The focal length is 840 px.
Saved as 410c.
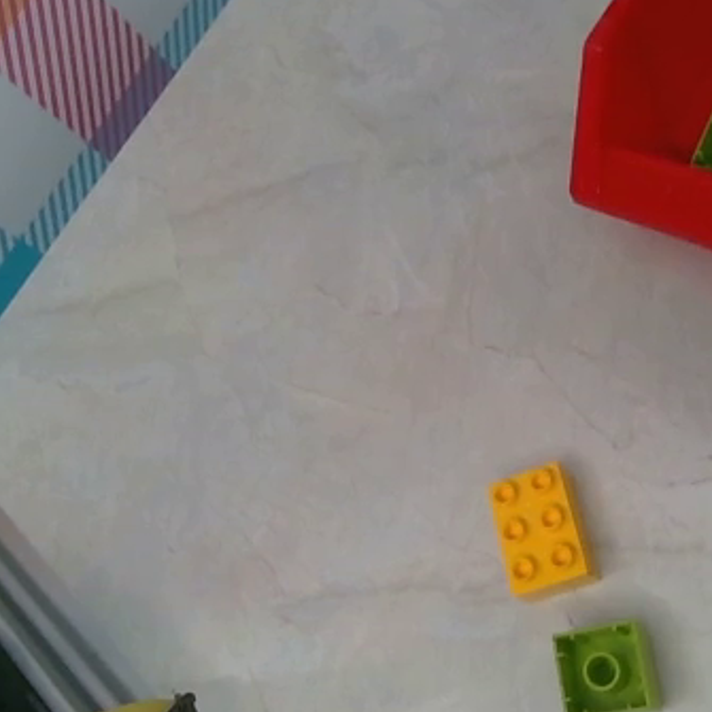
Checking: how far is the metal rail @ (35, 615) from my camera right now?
18.0 inches
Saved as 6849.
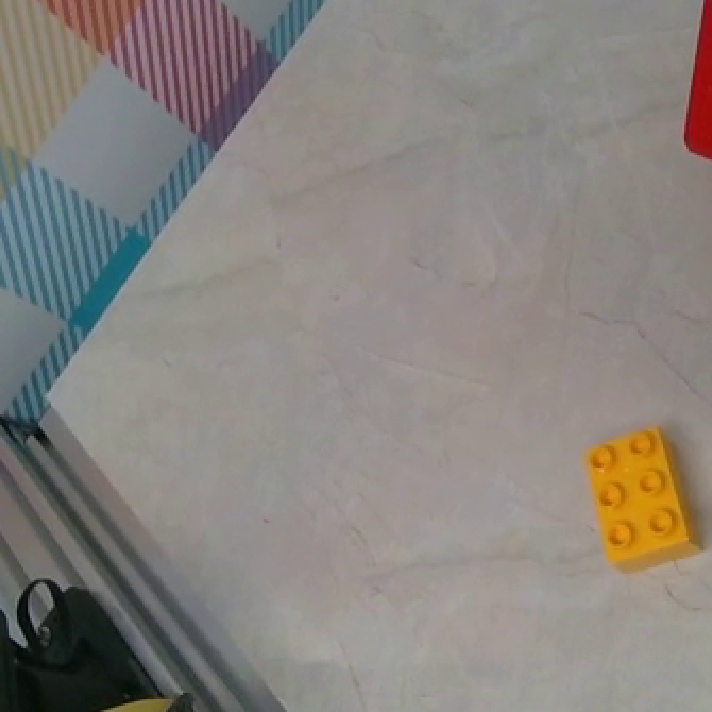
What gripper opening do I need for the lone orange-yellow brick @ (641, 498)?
1.3 inches
